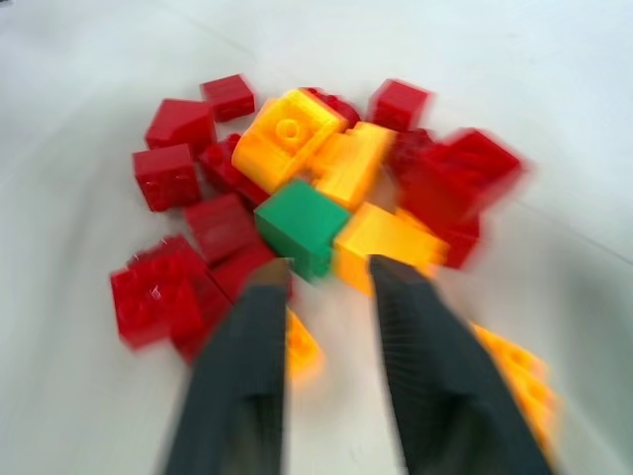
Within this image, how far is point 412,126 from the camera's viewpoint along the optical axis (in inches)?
9.36

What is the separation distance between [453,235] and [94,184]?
0.201 meters

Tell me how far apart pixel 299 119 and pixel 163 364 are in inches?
5.44

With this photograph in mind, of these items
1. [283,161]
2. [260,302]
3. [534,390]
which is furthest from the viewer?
[283,161]

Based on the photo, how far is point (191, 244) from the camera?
8.12 inches

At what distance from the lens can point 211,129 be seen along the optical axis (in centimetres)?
23.1

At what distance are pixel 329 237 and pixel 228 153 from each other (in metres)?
0.081

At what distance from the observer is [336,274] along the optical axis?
0.197 meters

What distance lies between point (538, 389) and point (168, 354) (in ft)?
0.497

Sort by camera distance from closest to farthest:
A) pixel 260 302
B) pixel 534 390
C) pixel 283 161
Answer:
1. pixel 260 302
2. pixel 534 390
3. pixel 283 161

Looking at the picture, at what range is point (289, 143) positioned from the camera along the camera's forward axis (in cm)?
20.2

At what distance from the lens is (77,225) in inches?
8.33

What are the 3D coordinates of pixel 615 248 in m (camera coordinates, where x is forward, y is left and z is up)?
(0.212, -0.167, -0.007)

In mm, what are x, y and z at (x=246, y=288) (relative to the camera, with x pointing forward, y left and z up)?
(79, 13, -10)

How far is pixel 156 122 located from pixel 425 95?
0.525ft

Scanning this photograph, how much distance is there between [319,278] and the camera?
19.6cm

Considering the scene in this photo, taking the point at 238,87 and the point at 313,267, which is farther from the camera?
the point at 238,87

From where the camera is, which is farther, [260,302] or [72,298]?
[72,298]

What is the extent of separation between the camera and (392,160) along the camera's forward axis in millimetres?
224

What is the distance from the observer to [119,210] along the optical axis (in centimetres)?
21.8

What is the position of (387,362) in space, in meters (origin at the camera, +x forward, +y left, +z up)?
(0.082, -0.016, -0.026)

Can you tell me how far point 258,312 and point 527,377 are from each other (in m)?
0.122

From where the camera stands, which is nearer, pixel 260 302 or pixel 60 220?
pixel 260 302
